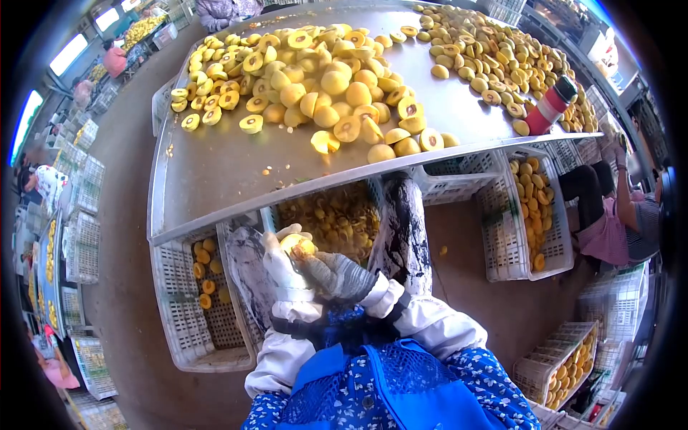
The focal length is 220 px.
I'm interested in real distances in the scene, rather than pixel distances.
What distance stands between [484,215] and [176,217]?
1100 mm

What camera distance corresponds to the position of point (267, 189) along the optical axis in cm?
46.2

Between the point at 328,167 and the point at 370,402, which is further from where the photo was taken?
the point at 328,167

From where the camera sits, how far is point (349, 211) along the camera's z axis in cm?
70.8

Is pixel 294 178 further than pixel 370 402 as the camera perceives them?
Yes

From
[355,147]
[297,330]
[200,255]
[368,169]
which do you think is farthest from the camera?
[200,255]

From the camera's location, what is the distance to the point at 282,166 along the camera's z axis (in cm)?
48.0

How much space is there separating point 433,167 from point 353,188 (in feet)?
1.294

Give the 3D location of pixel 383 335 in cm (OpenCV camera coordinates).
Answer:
(7.1, 19.4, 34.0)

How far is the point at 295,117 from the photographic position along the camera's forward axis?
48.5 cm

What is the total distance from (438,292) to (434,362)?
0.599 metres

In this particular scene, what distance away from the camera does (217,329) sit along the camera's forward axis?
2.428 ft

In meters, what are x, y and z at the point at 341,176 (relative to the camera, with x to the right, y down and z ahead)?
(-0.001, -0.088, 0.412)

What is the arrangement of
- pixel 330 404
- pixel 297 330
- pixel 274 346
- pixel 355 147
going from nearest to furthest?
1. pixel 330 404
2. pixel 274 346
3. pixel 297 330
4. pixel 355 147

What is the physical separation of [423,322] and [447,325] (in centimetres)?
4.3

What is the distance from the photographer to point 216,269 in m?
0.788

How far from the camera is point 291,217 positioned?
2.391 ft

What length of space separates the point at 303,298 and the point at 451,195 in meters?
0.698

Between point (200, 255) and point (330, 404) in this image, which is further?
point (200, 255)

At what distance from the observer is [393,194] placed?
0.445m

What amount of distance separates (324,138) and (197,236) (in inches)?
27.55

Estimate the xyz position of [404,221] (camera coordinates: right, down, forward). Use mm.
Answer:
(125, -3, 430)

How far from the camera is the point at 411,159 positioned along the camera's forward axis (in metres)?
0.422
